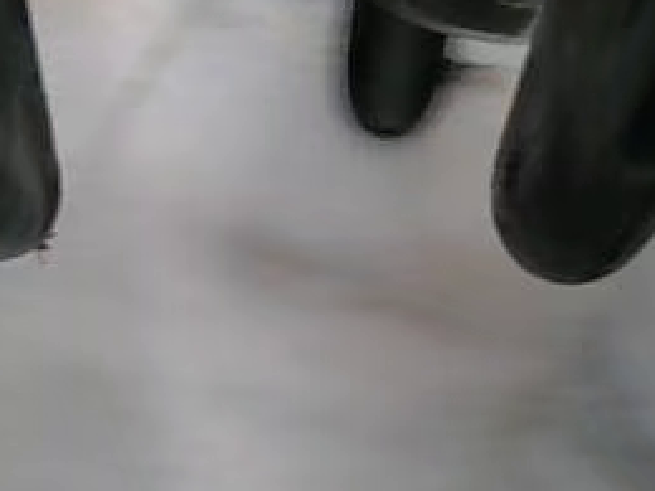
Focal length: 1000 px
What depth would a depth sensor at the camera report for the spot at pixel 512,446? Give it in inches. 24.1 in.
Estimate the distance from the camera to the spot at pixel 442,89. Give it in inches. 24.5 in.
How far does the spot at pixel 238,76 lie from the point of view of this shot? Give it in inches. 24.0 in.
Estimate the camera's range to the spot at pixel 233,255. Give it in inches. 23.8 in.
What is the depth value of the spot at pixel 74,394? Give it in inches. 23.0 in.
